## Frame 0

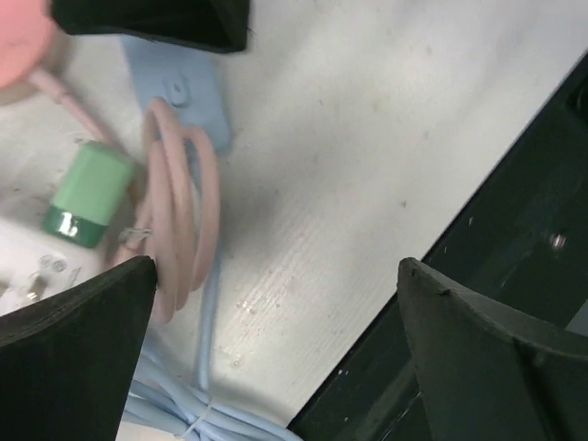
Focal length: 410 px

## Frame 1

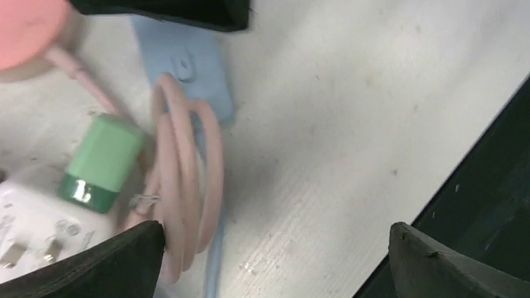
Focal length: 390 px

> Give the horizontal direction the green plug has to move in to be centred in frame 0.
right
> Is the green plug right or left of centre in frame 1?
left
